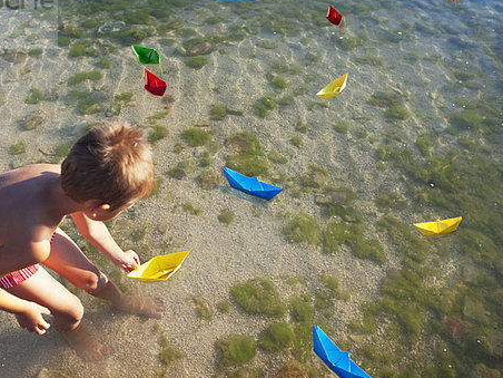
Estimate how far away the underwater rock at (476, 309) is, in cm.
316.0
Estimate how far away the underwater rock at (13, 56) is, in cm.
548.0
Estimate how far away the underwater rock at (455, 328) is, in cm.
305.9
